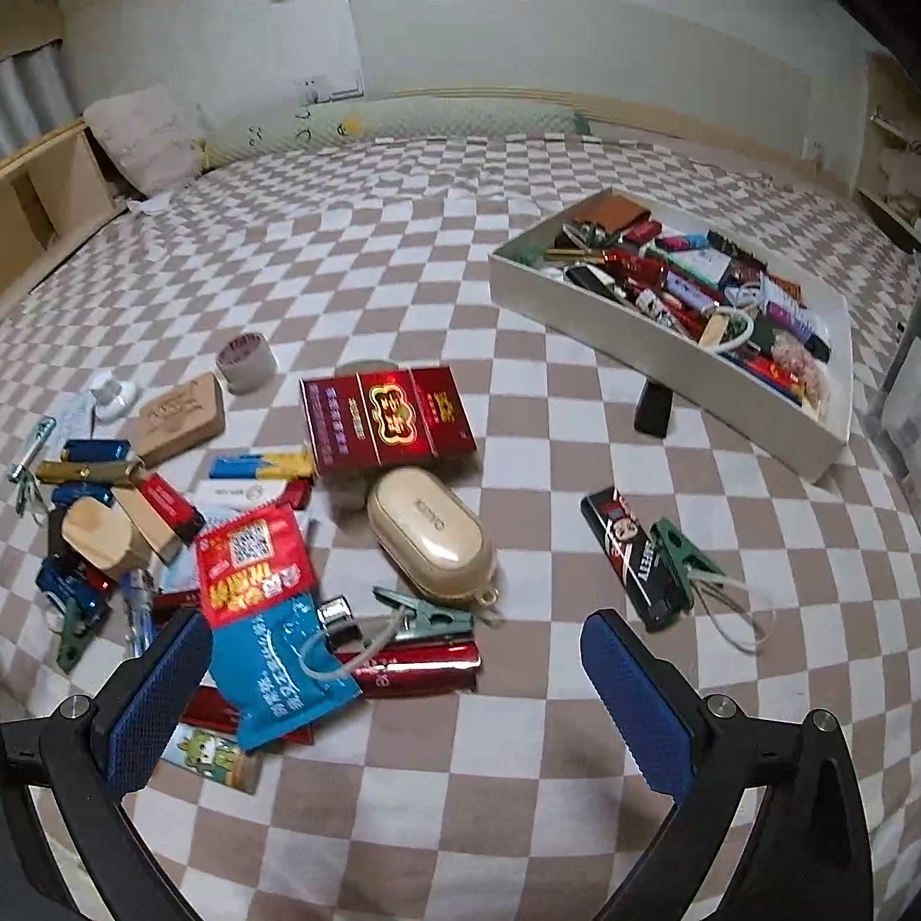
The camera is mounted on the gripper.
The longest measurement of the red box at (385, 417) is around 8.7 centimetres.
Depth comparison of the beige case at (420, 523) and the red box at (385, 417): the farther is the red box.
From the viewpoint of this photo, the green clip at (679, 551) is 19.3 centimetres away.
